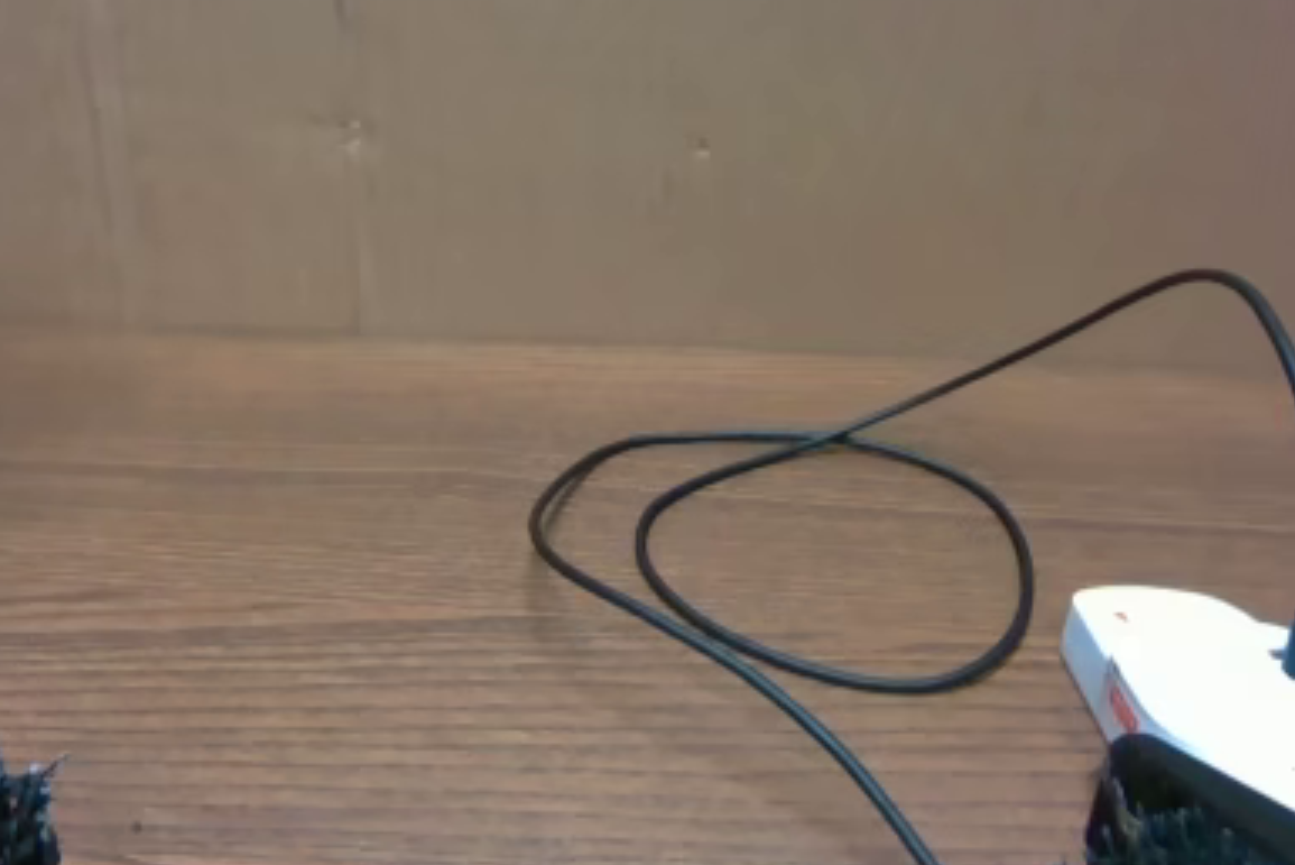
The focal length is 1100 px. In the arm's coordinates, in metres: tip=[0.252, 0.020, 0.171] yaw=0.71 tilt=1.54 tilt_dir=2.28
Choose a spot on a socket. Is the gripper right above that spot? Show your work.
Socket: at (1249, 708)
Going straight down, the gripper lands: below the picture
Error right in the picture ≈ 0.197 m
Error up in the picture ≈ 0.169 m
Picture right, in the arm's axes = (cos(yaw), sin(yaw)) = (cos(0.71), sin(0.71)) = (0.758, 0.652)
Picture up, in the arm's axes = (-sin(yaw), cos(yaw)) = (-0.652, 0.758)
Move = error right · picture right + error up · picture up = 0.197 · (0.758, 0.652) + 0.169 · (-0.652, 0.758) = (0.039, 0.257) m
Goal = tip + move = (0.252, 0.020) + (0.039, 0.257) = (0.291, 0.277) m
Distance to move = √(0.039² + 0.257²) = 0.260 m
Lined up (within 0.02 m)? 0.260 ≥ 0.02, so no
